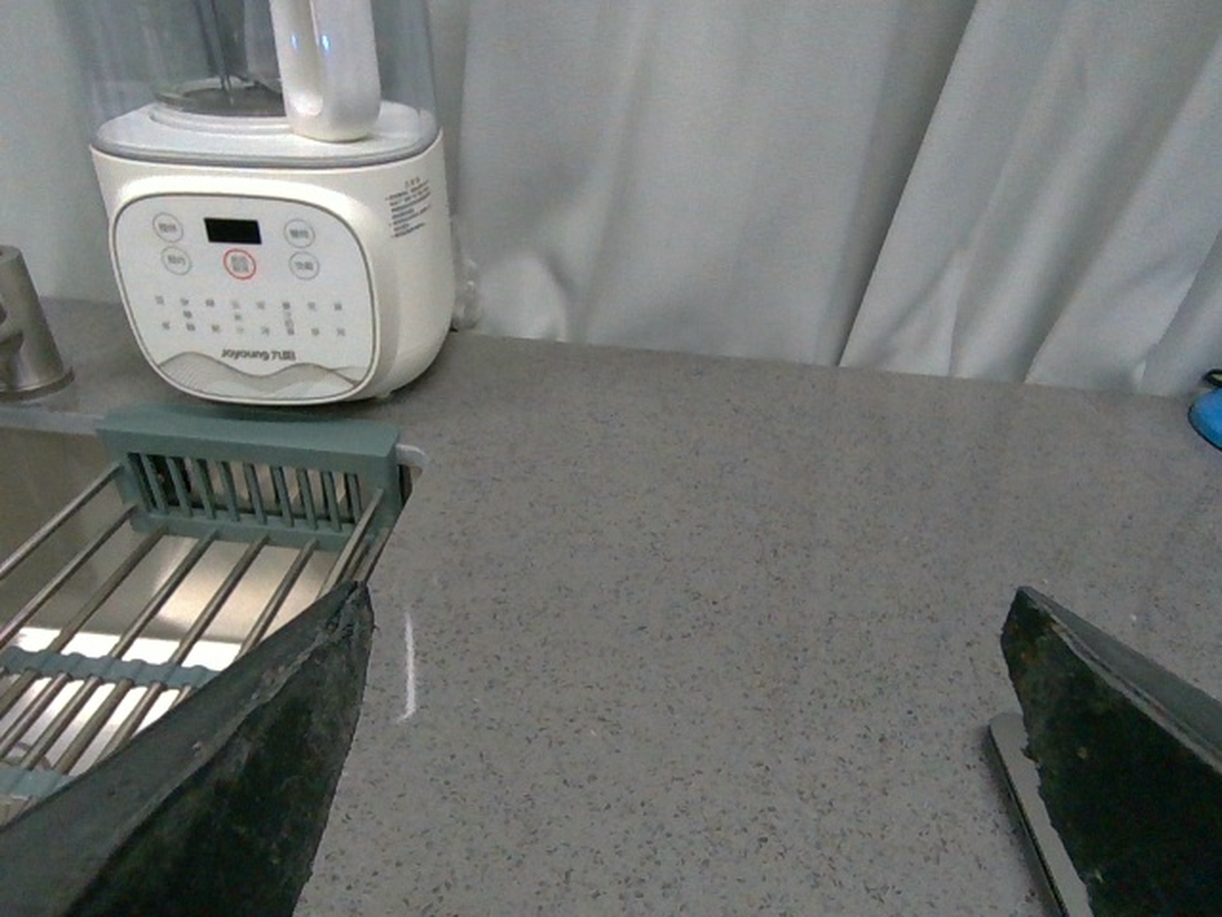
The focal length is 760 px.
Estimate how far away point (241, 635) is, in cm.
45.8
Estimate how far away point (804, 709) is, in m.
0.35
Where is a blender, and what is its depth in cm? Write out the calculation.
Location: (270, 161)
Edge pixels: (107, 213), (443, 175)
Size in pixels = √((443 - 107)² + (213 - 175)²) = 338 px
Actual size ≈ 20.0 cm
Distance = focal length × actual size / size in pixels = 760 × 20.0 / 338 = 45.0 cm
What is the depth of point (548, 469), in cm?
50.0
